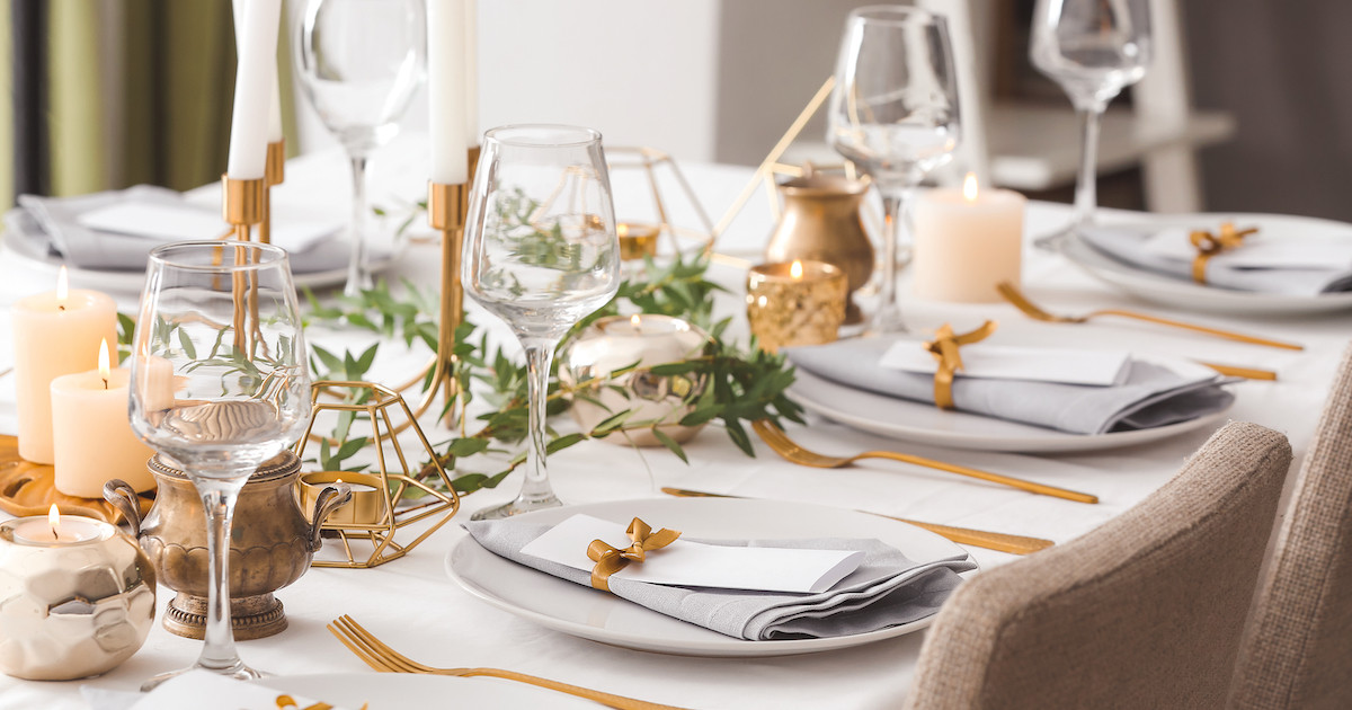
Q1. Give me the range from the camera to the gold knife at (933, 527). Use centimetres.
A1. Around 123.5 cm.

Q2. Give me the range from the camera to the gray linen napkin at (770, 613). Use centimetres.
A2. Around 104.2 cm.

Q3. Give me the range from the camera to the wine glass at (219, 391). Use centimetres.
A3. Around 98.1 cm.

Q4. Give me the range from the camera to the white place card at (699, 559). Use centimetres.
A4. Around 111.4 cm.

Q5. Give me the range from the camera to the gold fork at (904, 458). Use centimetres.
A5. Around 135.1 cm.

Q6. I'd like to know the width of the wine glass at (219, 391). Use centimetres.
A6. Probably around 7.9 cm.

